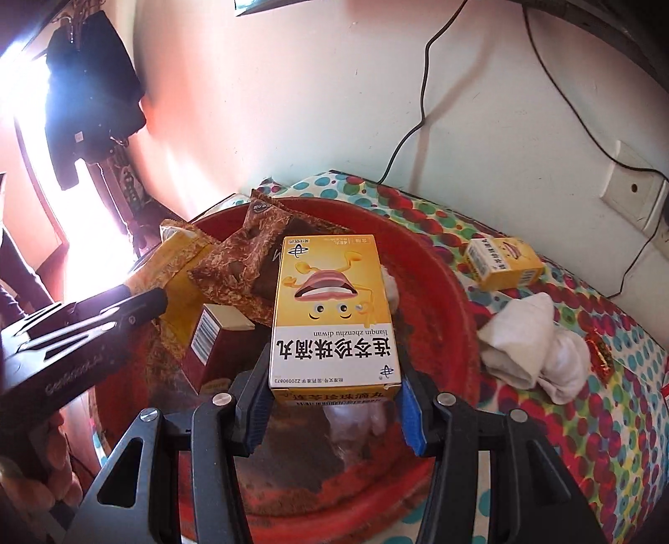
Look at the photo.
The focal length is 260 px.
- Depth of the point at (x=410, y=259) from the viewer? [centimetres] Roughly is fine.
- Close to 24 cm.
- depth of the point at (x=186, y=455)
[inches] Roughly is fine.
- About 5 in.
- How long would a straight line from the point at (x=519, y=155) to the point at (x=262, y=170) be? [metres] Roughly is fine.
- I get 0.53 m.
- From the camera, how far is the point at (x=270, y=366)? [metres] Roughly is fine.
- Its depth is about 0.09 m.
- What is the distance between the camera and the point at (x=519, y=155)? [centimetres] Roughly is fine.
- Around 23 cm.
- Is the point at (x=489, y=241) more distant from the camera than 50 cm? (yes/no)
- no
